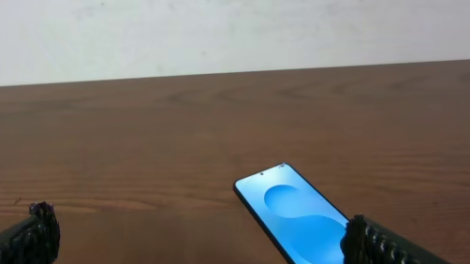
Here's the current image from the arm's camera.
(1) Please say if the phone is on the left or right of the tool.
Solution: Right.
(2) Would the gripper still be short of the phone after advancing 63 mm in the direction it points?
Solution: Yes.
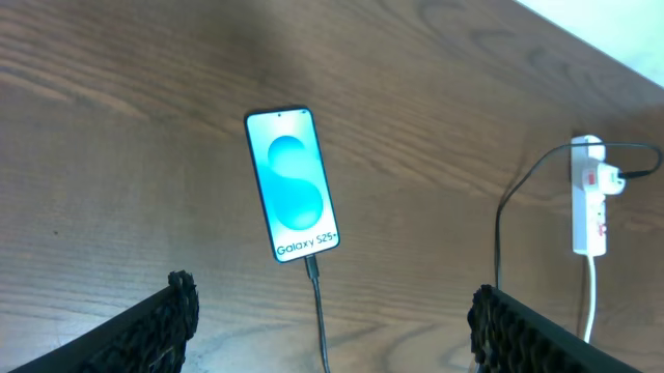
(3) Please say if the phone is on the left or right of the tool.
Solution: Left.
(4) Would the gripper still be short of the phone after advancing 500 mm in the direction it points?
Solution: No.
